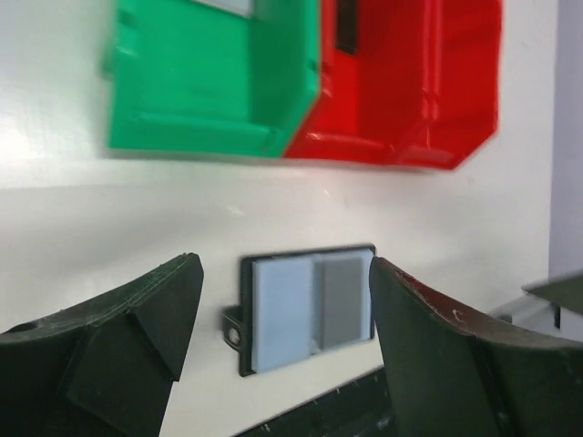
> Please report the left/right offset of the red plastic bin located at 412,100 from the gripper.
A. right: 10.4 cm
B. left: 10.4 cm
A.
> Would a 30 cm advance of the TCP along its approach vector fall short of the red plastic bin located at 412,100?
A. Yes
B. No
B.
